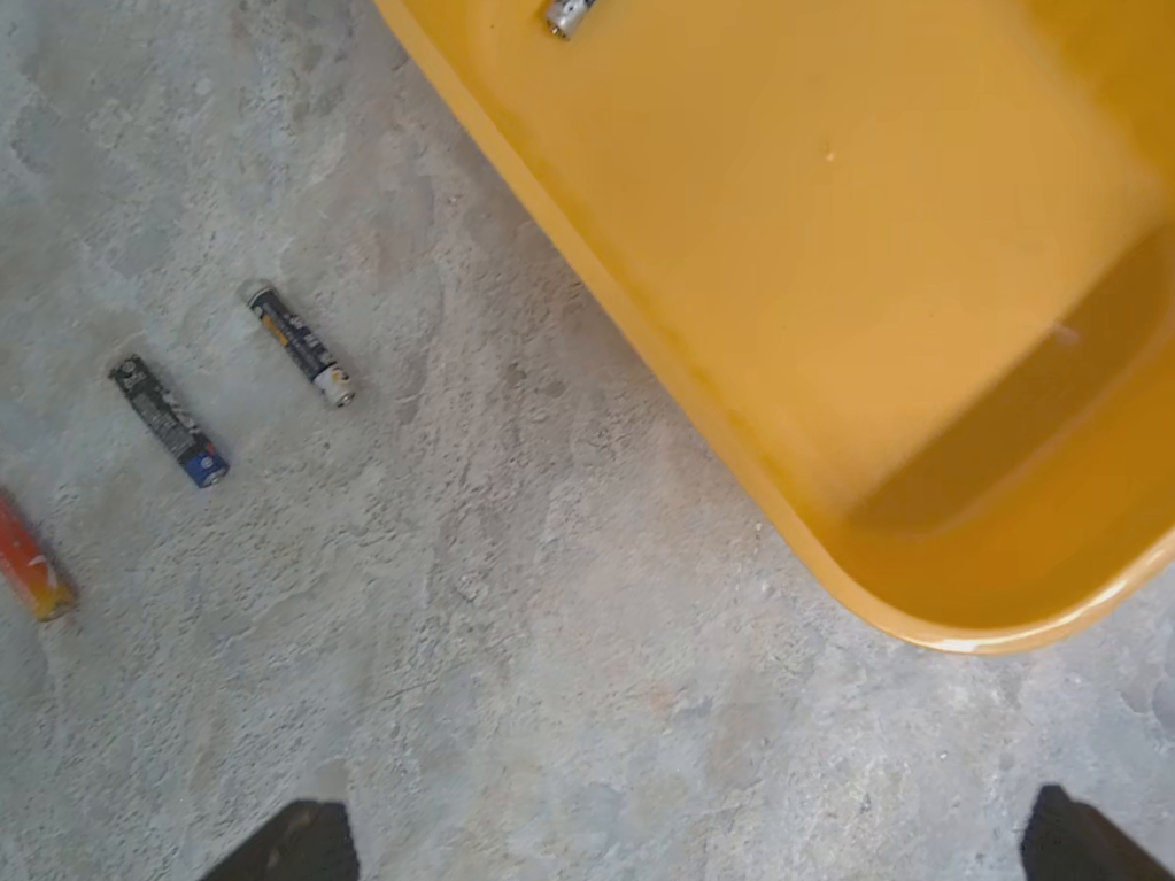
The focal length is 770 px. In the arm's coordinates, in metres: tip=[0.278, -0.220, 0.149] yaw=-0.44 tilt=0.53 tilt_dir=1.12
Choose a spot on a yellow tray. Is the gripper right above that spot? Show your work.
Yellow tray: at (971, 188)
Spot straight below the gripper: (693, 594)
Error right in the image ≈ 0.084 m
Error up in the image ≈ 0.113 m
Image right, in the arm's axes = (cos(yaw), sin(yaw)) = (cos(-0.44), sin(-0.44)) = (0.905, -0.426)
Image up, in the arm's axes = (-sin(yaw), cos(yaw)) = (0.426, 0.905)
Move = error right × image right + error up × image up = 0.084 × (0.905, -0.426) + 0.113 × (0.426, 0.905) = (0.124, 0.066) m
Target = tip + move = (0.278, -0.220) + (0.124, 0.066) = (0.402, -0.154) m
Distance to move = √(0.124² + 0.066²) = 0.140 m
Lined up (within 0.02 m)? 0.140 ≥ 0.02, so no
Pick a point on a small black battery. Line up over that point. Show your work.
Small black battery: at (144, 389)
Spot straight below the gripper: (693, 594)
Error right in the image ≈ -0.162 m
Error up in the image ≈ 0.058 m
Image right, in the arm's axes = (cos(yaw), sin(yaw)) = (cos(-0.44), sin(-0.44)) = (0.905, -0.426)
Image up, in the arm's axes = (-sin(yaw), cos(yaw)) = (0.426, 0.905)
Move = error right × image right + error up × image up = -0.162 × (0.905, -0.426) + 0.058 × (0.426, 0.905) = (-0.122, 0.122) m
Target = tip + move = (0.278, -0.220) + (-0.122, 0.122) = (0.156, -0.098) m
Distance to move = √((-0.122)² + 0.122²) = 0.173 m
Lined up to begin with (within 0.02 m)? 0.173 ≥ 0.02, so no
